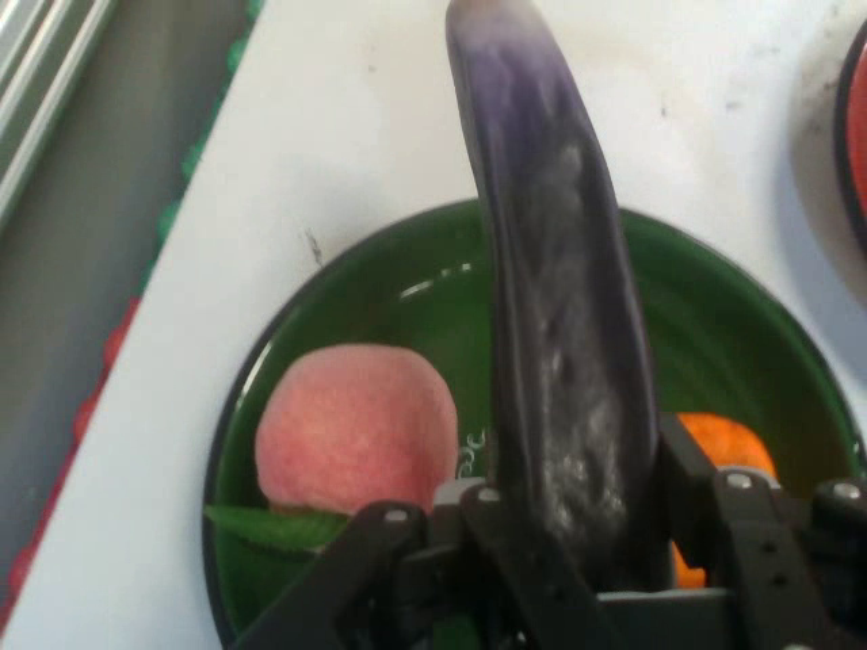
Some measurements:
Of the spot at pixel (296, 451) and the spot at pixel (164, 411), the spot at pixel (296, 451) is higher.
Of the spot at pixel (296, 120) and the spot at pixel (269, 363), the spot at pixel (296, 120) is lower.
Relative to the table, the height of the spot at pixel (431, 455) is 59mm.
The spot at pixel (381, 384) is 64mm above the table.
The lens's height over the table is 307mm.
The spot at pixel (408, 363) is 55mm above the table.
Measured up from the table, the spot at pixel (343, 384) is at 65mm.
